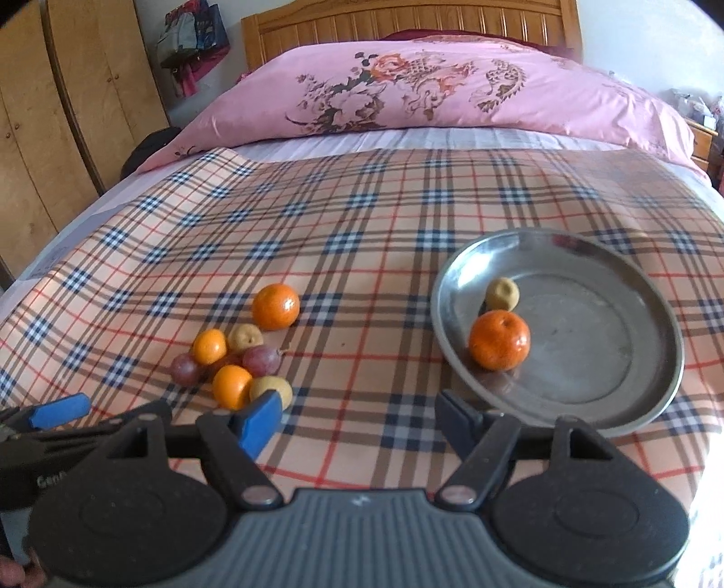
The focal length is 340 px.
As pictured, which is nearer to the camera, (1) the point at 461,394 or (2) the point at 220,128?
(1) the point at 461,394

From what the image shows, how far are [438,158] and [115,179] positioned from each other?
2.015 m

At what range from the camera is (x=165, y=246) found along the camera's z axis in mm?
455

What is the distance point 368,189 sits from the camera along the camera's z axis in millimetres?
445

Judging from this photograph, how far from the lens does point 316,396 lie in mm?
233

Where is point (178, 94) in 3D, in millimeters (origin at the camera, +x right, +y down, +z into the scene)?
(-1314, -1598, 1761)

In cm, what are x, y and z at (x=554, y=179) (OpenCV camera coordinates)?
(25.6, -18.3, 37.0)

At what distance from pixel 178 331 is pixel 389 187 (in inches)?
12.63

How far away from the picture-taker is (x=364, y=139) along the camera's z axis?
68.7 centimetres

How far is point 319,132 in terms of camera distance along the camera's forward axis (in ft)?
2.422

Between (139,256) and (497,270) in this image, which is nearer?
(497,270)

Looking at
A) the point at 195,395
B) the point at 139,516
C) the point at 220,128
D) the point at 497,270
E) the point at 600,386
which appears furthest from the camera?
the point at 220,128

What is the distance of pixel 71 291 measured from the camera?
0.353m

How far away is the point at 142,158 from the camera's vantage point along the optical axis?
1.511 meters

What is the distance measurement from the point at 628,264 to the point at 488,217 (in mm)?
167

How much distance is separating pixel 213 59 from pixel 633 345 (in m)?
2.538

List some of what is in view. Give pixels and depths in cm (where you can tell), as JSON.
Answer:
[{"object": "steel plate", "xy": [655, 407]}, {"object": "small yellow fruit", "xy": [502, 294], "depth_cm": 24.4}, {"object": "pink floral quilt", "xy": [452, 91], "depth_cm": 62.9}, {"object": "wooden headboard", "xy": [408, 22]}]

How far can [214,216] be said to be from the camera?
500 millimetres
